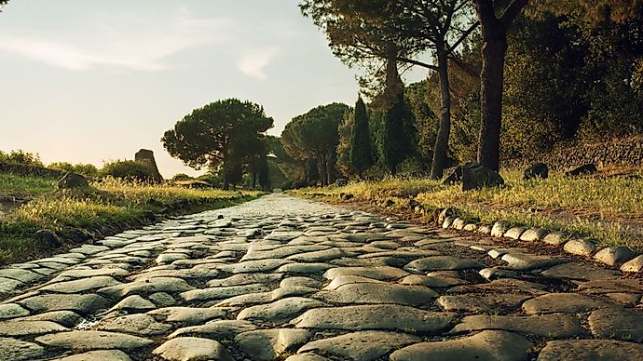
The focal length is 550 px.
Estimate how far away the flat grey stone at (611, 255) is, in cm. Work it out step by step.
Edge pixels: (593, 256), (633, 256)
True span ≈ 28.9 cm
Span in the image = 633 - 593 = 40 px
Distance = focal length * true span / span in the image = 550 * 28.9 / 40 = 397.4 cm
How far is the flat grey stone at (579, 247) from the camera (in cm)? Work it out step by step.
Edge pixels: (564, 244), (594, 250)
True span ≈ 24.7 cm
Span in the image = sqrt((594 - 564)^2 + (250 - 244)^2) = 31 px
Distance = focal length * true span / span in the image = 550 * 24.7 / 31 = 438.2 cm
